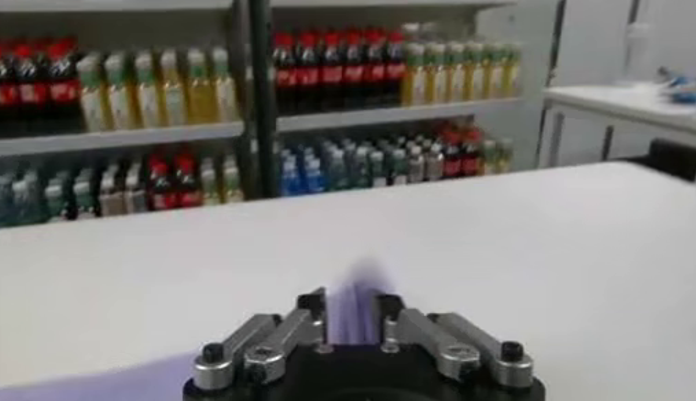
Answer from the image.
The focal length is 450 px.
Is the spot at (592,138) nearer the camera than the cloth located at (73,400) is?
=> no
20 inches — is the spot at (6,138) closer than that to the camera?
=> no
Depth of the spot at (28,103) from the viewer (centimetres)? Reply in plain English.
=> In this image, the depth of the spot at (28,103) is roughly 114.1 centimetres.
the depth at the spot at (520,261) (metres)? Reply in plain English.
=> Measured from the camera, the spot at (520,261) is 0.470 metres away.
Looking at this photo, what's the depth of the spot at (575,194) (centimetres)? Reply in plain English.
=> The distance from the camera to the spot at (575,194) is 63.2 centimetres.
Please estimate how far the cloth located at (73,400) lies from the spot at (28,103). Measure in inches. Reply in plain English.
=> Going straight from the cloth located at (73,400) to the spot at (28,103) covers 45.2 inches.
